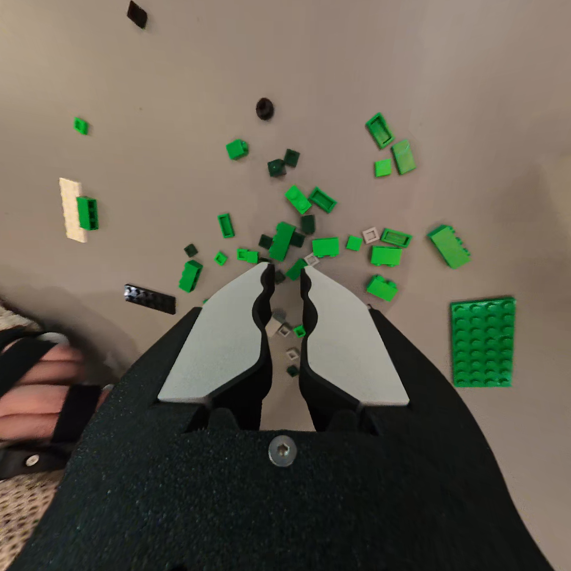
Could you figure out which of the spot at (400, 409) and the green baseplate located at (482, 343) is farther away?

The green baseplate located at (482, 343).

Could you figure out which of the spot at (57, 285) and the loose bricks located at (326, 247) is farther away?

The spot at (57, 285).

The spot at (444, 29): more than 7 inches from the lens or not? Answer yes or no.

No.

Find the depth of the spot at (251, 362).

7.2 centimeters.

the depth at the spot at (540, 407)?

16.2 centimeters.

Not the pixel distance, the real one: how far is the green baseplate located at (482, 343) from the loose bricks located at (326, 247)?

11.7 centimeters.

